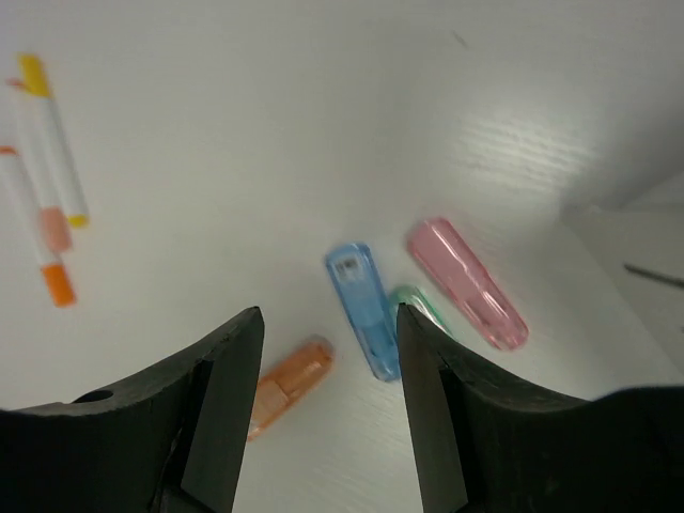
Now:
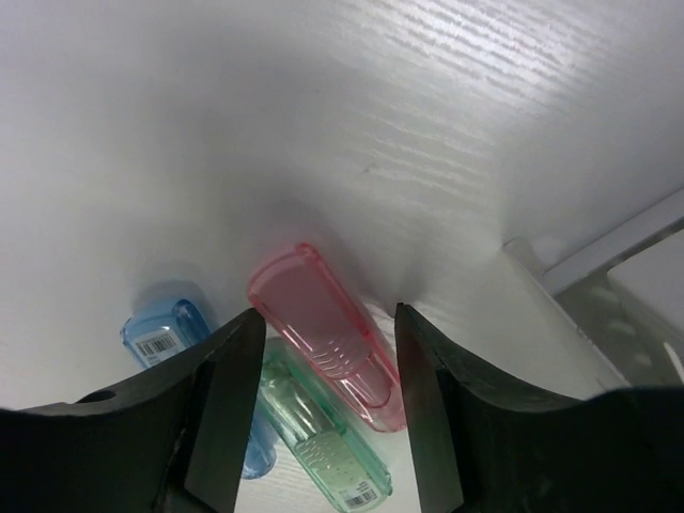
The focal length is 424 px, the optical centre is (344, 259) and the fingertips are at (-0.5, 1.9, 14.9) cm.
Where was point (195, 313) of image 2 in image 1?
[369, 250]
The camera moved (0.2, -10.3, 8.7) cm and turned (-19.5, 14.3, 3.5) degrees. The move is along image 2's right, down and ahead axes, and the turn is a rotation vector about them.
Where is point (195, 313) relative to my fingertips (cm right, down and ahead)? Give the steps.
In image 1: (369, 250)
Lens distortion: small
Corrected for the turn = (369, 250) rotated by (19.5, -14.3, -3.5) degrees = (254, 98)
Disparity in y = 98 − 313 = -215 px
Pixels from centre = 98 − 259 = -161 px
Depth = (focal length × move down − pixels from centre × move ahead) ÷ disparity = (424 × (-10.3) − (-161) × 8.7) ÷ (-215) = (-4367.2 − (-1400.7)) ÷ (-215) = -2966.5 ÷ (-215) = 13.8 cm
Right of the camera = (x − centre x) × depth ÷ focal length = (195 − 344) × 13.8 ÷ 424 = -4.8 cm
Down from the camera = (y − centre y) × depth ÷ focal length = (313 − 259) × 13.8 ÷ 424 = 1.8 cm
From the fingertips = (right, down, depth) − fingertips = (-4.8, 1.8, 13.8) − (-0.5, 1.9, 14.9) = (-4.3, -0.1, -1.1) cm
Between the fingers? maybe
